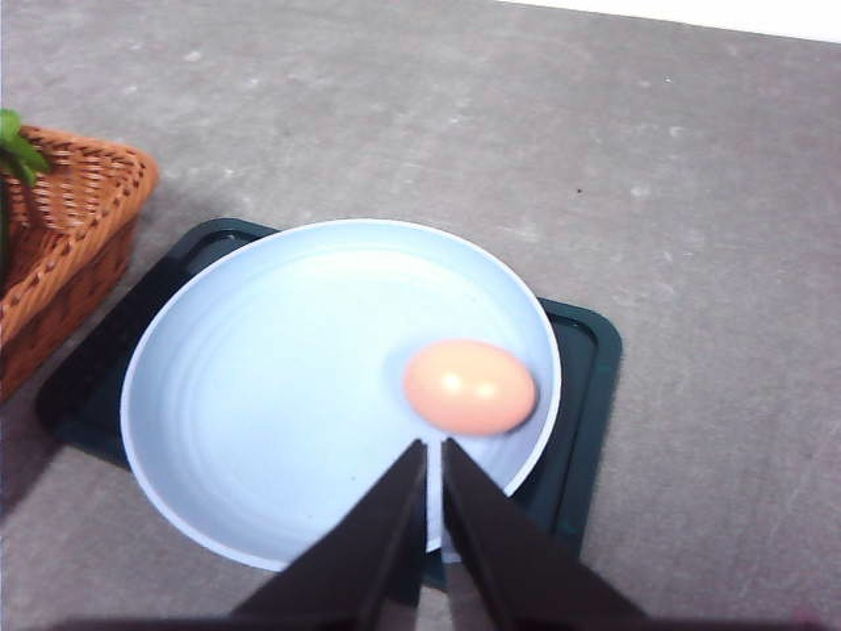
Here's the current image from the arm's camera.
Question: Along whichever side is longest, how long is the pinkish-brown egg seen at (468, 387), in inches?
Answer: 2.4 inches

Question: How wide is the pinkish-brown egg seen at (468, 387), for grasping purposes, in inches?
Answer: 1.6 inches

